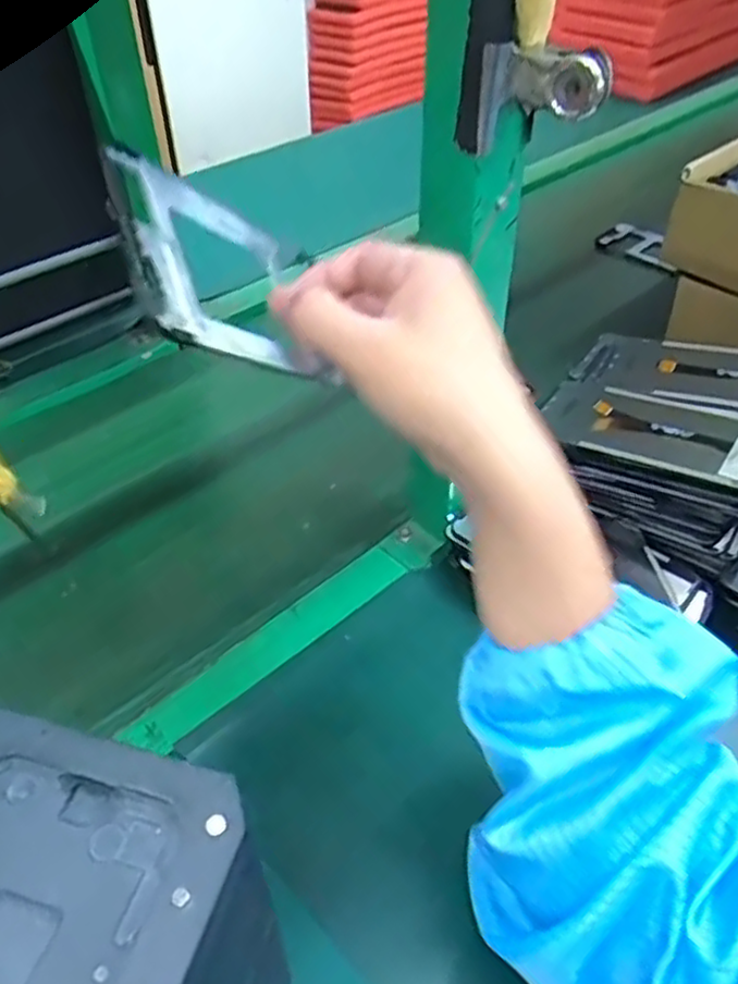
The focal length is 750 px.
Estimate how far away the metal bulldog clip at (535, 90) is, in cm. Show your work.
Opposite edges: (479, 95), (610, 95)
Real size ≈ 6.0 cm
Size in the image = 610 − 479 = 131 px
Depth = focal length × real size / size in the image = 750 × 6.0 / 131 = 34.4 cm
